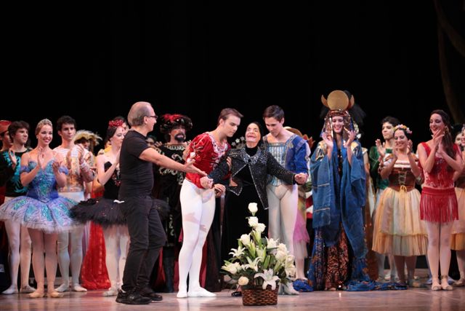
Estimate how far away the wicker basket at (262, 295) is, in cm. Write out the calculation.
Edge pixels: (241, 295), (277, 295)
Physical span ≈ 26.7 cm
Apparent span = 277 − 241 = 36 px
Focal length ≈ 1220 px
Distance = focal length × physical span / apparent span = 1220 × 26.7 / 36 = 904.8 cm
